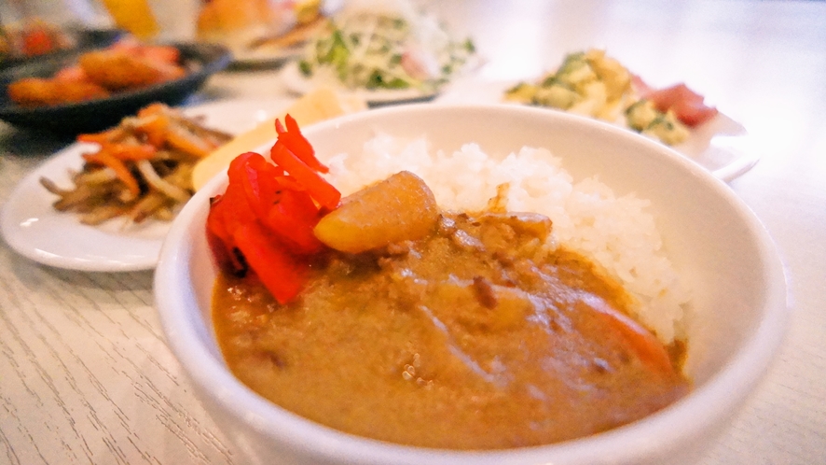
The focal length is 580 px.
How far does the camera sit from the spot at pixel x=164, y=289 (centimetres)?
12.7 centimetres or so.
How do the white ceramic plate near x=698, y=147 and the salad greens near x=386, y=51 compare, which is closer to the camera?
The white ceramic plate, by the look of it.
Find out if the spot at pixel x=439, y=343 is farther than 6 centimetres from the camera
yes
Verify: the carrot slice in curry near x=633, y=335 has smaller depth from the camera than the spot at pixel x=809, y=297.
yes
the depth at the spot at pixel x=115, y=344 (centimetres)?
I'd say 17.7 centimetres.
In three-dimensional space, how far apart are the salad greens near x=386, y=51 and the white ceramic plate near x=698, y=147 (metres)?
They're about 0.205 metres apart.
